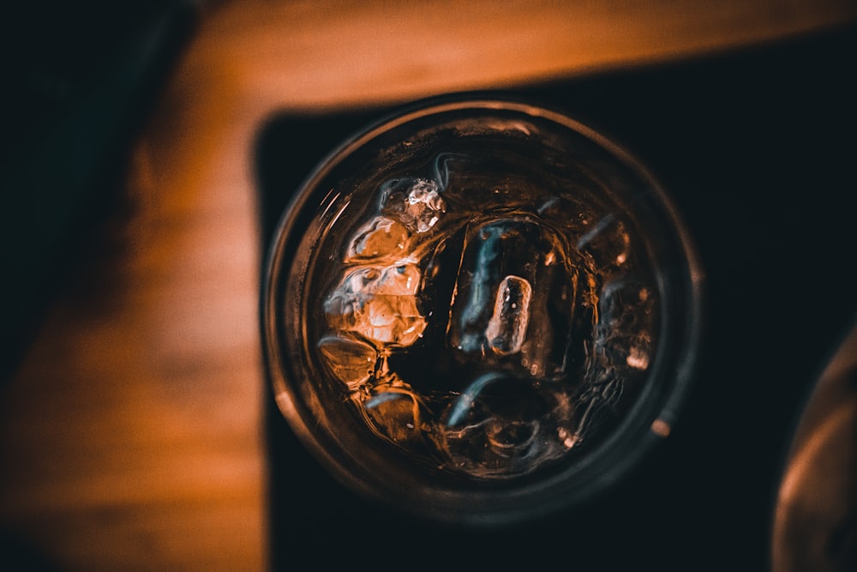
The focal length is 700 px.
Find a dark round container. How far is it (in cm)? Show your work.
Pixel: (482, 310)
Opposite edges: (262, 310), (698, 314)
Span in pixels = sqrt((698 - 262)^2 + (314 - 310)^2) = 436 px
Real span: about 8.8 cm
Distance = focal length * real span / span in pixels = 700 * 8.8 / 436 = 14.1 cm
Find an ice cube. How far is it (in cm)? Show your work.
Pixel: (379, 304)
Opposite edges: (325, 302), (416, 306)
Span in pixels = sqrt((416 - 325)^2 + (306 - 302)^2) = 91 px
Real span: about 1.9 cm
Distance = focal length * real span / span in pixels = 700 * 1.9 / 91 = 14.6 cm
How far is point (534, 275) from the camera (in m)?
0.148
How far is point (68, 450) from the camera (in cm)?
20.5
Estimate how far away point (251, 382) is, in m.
0.193
